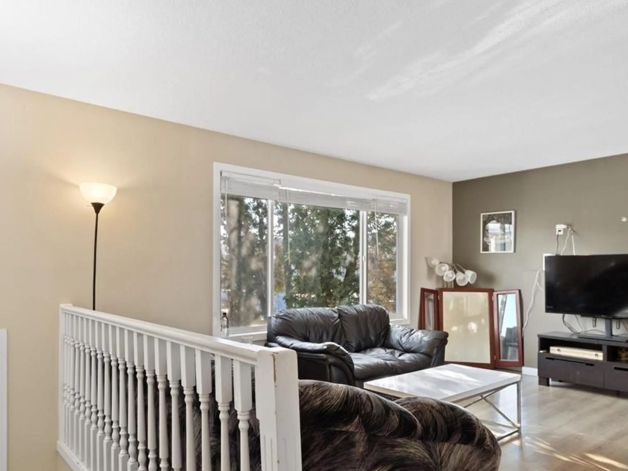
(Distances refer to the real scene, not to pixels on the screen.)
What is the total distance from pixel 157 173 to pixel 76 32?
4.56 feet

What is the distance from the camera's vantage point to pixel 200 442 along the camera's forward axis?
58.7 inches

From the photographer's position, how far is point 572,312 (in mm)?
5339

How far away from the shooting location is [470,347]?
5.89 m

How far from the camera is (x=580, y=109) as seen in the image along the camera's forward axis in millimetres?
3861

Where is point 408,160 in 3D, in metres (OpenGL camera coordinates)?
(1.00, 0.79, -5.39)

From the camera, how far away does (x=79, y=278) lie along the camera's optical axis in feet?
10.2

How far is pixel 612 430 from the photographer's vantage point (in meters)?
3.86

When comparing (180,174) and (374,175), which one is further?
(374,175)

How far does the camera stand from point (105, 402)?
2.17 metres

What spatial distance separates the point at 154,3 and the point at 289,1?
0.61 metres

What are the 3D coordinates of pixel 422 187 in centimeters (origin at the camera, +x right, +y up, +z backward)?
(134, 58, -629)

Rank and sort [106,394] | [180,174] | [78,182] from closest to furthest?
[106,394], [78,182], [180,174]

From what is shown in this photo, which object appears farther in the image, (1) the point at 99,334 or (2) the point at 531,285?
(2) the point at 531,285

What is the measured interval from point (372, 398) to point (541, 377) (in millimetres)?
4567

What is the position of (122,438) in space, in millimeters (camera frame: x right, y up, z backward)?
(-867, -917, -1969)

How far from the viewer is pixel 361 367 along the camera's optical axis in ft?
12.9

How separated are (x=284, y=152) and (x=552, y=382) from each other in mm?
3825

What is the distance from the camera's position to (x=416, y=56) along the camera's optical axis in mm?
2829

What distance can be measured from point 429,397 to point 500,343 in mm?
3808

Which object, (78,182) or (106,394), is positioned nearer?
(106,394)

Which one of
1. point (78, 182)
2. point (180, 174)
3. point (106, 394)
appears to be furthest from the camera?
point (180, 174)

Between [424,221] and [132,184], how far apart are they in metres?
3.92
